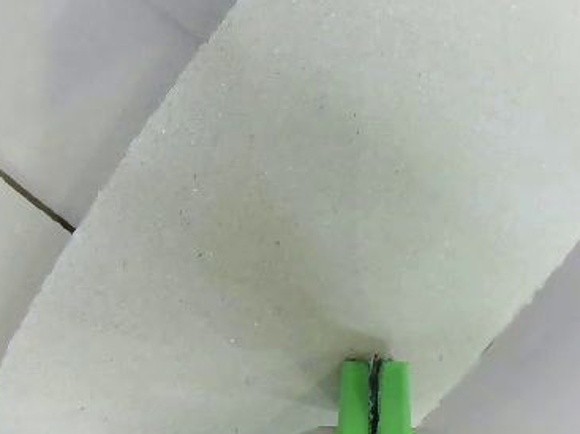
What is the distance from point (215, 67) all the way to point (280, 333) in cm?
6.5

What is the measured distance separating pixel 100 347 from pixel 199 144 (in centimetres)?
5.6

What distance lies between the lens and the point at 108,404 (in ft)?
0.46

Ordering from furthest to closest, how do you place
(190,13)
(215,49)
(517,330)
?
1. (517,330)
2. (190,13)
3. (215,49)

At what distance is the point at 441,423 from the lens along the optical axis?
0.25 metres

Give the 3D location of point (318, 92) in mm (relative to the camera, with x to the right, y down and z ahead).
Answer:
(6, -28, 126)

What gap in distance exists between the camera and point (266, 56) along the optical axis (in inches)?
4.71

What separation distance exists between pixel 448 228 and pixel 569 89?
0.165ft

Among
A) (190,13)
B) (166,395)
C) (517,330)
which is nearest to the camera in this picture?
(166,395)

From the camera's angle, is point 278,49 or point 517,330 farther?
point 517,330

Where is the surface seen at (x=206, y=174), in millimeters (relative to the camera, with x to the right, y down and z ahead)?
(-19, -9, 126)

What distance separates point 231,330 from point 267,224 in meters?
0.03

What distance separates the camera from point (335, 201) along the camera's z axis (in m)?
0.13

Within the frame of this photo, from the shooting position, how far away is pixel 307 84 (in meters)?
0.12

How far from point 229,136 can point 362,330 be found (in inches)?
2.34

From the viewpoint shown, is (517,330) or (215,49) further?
(517,330)

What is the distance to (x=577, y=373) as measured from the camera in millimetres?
250

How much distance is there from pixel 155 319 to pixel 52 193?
120 mm

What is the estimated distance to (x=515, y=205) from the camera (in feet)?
0.47

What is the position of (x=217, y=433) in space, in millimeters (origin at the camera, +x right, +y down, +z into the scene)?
(-20, 57, 144)

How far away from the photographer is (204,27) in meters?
0.21

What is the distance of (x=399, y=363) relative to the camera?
0.441 feet

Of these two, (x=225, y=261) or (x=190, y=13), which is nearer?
(x=225, y=261)
